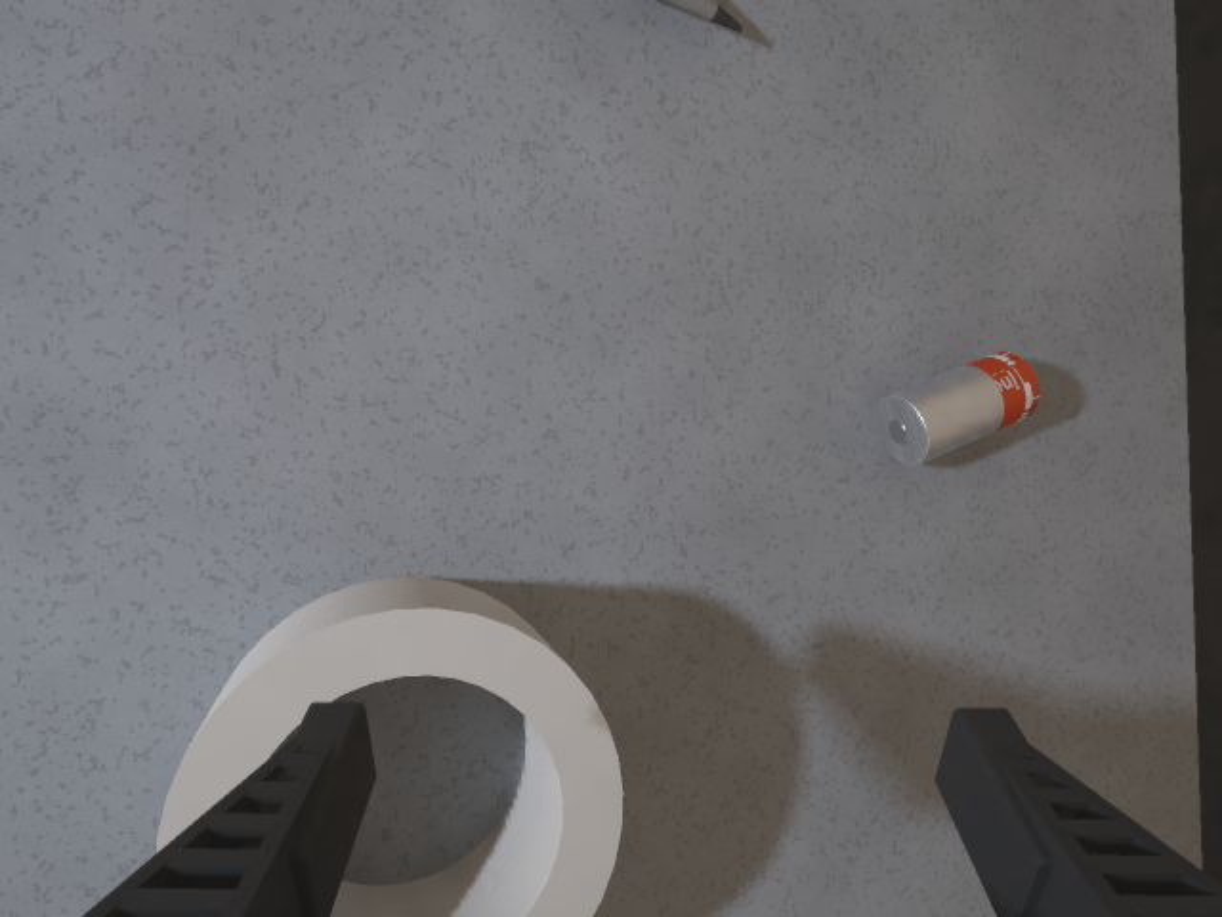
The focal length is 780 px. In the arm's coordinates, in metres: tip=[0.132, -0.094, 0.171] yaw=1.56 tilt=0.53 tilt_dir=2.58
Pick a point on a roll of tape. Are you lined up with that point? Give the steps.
Roll of tape: at (447, 639)
Going straight down, the gripper lands at: (536, 620)
Error right in the image ≈ -0.032 m
Error up in the image ≈ 0.007 m, ignoring height (the point only appears below the landing spot because of the viewpoint)
Image right, in the arm's axes = (cos(yaw), sin(yaw)) = (cos(1.56), sin(1.56)) = (0.011, 1.000)
Image up, in the arm's axes = (-sin(yaw), cos(yaw)) = (-1.000, 0.011)
Move = error right × image right + error up × image up = -0.032 × (0.011, 1.000) + 0.007 × (-1.000, 0.011) = (-0.007, -0.032) m
New position = tip + move = (0.132, -0.094) + (-0.007, -0.032) = (0.125, -0.126) m
Length of the move = √((-0.007)² + (-0.032)²) = 0.033 m
Lined up (within 0.02 m)? 0.033 ≥ 0.02, so no
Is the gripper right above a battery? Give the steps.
Battery: at (957, 407)
Going straight down, the gripper lands at: (536, 620)
Error right in the image ≈ 0.137 m
Error up in the image ≈ 0.069 m
Image right, in the arm's axes = (cos(yaw), sin(yaw)) = (cos(1.56), sin(1.56)) = (0.011, 1.000)
Image up, in the arm's axes = (-sin(yaw), cos(yaw)) = (-1.000, 0.011)
Move = error right × image right + error up × image up = 0.137 × (0.011, 1.000) + 0.069 × (-1.000, 0.011) = (-0.067, 0.138) m
New position = tip + move = (0.132, -0.094) + (-0.067, 0.138) = (0.065, 0.044) m
Length of the move = √((-0.067)² + 0.138²) = 0.153 m
Lined up (within 0.02 m)? 0.153 ≥ 0.02, so no
